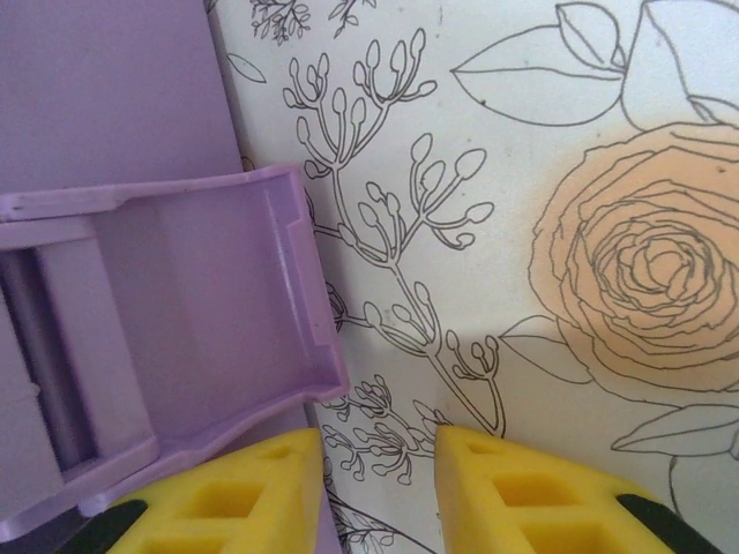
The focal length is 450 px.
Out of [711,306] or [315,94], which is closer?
[711,306]

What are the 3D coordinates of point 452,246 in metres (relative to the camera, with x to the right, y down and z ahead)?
(0.014, -0.005, 0.082)

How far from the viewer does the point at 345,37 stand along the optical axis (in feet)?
0.279

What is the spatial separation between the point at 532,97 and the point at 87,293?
0.237 feet

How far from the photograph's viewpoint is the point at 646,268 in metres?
0.065

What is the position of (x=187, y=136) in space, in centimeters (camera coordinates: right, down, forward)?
(-3.8, -2.9, 9.2)

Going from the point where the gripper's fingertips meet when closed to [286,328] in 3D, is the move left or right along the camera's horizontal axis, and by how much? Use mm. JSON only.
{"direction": "left", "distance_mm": 19}

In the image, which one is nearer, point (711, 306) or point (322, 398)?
point (711, 306)

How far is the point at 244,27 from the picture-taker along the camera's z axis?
9.9cm

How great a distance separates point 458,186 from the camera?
79 millimetres

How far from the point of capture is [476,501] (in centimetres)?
6.2

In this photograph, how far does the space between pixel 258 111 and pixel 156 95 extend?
0.87 inches

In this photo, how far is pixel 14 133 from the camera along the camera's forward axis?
2.73 inches

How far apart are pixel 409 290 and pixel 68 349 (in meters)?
0.057

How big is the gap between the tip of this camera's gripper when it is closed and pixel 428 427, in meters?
0.011

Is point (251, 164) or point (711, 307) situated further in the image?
point (251, 164)

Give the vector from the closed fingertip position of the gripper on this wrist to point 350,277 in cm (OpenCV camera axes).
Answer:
(-0.6, -3.5, 0.4)

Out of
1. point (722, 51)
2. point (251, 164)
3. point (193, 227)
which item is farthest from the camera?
point (251, 164)

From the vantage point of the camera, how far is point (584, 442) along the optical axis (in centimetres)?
7.6

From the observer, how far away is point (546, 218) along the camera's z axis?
2.80 inches

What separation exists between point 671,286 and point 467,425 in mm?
45

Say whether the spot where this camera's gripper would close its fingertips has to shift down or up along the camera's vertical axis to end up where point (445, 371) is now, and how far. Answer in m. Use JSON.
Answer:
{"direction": "up", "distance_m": 0.017}

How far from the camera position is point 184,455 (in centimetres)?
7.2

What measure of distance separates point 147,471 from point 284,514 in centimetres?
2.3

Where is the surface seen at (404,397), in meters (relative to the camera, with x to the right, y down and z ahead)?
(0.007, 0.026, 0.096)

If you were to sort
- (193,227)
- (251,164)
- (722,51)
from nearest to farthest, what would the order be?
(722,51), (193,227), (251,164)

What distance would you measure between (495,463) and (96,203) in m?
0.073
